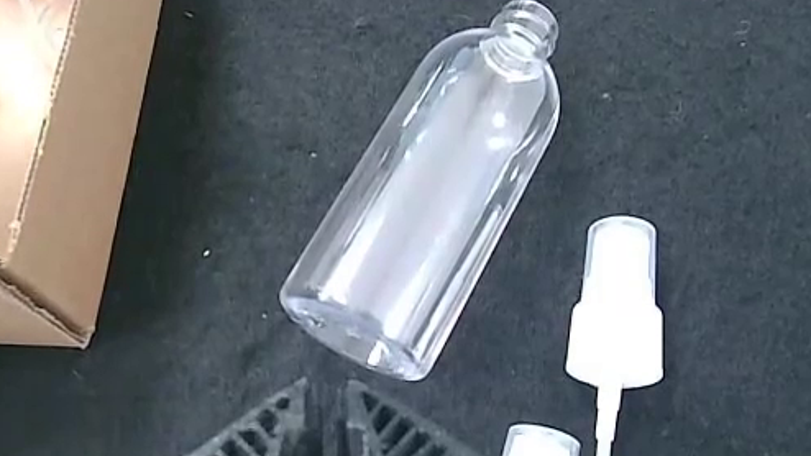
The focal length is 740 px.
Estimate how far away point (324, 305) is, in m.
0.177
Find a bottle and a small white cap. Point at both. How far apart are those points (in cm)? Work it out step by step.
Bottle: pixel (383, 279), depth ~ 17.9 cm
Small white cap: pixel (616, 317), depth ~ 18.7 cm
Gap across the image ~ 5.9 cm
Depth gap = 18.7 - 17.9 = 0.8 cm
Straight-line distance = sqrt(gap across the image**2 + depth gap**2) = sqrt(5.9**2 + 0.8**2) = 6.0 cm
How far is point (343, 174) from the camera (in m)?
0.225
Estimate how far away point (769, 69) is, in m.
0.225
